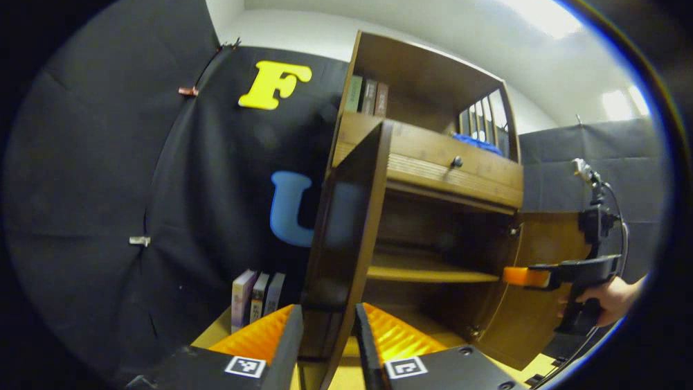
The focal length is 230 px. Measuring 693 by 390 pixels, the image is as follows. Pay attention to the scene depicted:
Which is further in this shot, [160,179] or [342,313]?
[160,179]

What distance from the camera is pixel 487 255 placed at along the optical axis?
0.59 meters

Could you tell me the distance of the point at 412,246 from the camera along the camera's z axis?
84.2 centimetres

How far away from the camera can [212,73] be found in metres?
0.74

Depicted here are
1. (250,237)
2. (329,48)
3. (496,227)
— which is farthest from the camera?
(329,48)

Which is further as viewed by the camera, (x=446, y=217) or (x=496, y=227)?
(x=446, y=217)

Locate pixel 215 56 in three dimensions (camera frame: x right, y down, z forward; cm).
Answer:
(-62.9, -80.2, 75.4)

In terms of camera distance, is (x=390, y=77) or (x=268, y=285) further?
(x=390, y=77)

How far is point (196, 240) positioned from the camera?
726 mm

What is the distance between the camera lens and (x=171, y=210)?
673 millimetres

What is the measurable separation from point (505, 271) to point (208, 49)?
1529 mm

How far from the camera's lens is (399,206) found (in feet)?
2.76

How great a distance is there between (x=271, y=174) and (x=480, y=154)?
0.72 m

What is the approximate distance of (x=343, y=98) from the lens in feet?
1.61

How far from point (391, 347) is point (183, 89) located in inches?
42.11

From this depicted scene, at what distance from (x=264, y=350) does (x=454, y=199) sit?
52.4cm

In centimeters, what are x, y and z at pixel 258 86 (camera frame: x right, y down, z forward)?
(-38.2, -55.7, 83.0)

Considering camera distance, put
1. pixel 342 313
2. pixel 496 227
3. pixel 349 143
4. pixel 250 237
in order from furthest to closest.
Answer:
pixel 250 237
pixel 496 227
pixel 349 143
pixel 342 313

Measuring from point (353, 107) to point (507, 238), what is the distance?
2.231ft

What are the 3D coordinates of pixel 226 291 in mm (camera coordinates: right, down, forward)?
(-495, 458, 748)

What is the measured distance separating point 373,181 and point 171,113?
91.5 cm

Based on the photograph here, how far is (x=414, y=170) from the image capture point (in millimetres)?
470

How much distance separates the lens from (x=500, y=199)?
498mm
